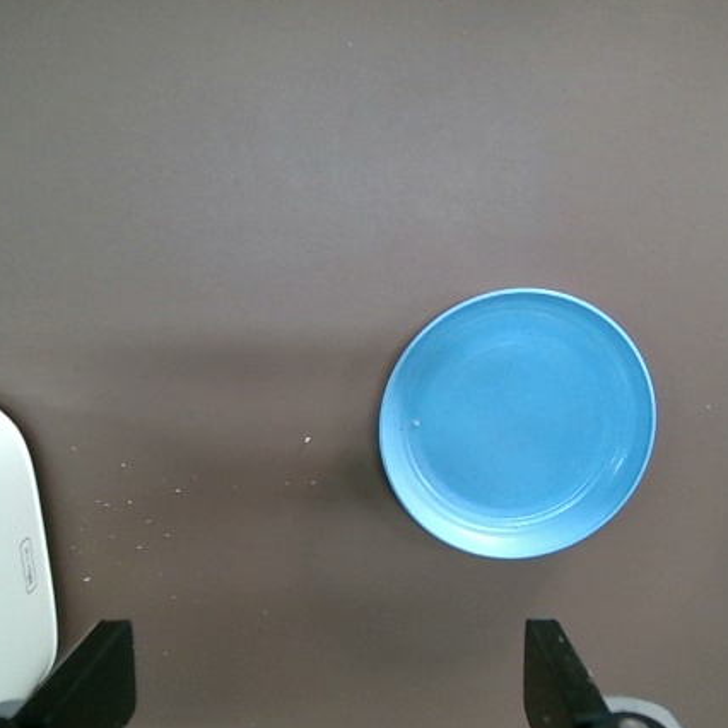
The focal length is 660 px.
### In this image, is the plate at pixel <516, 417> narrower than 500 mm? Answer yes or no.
yes

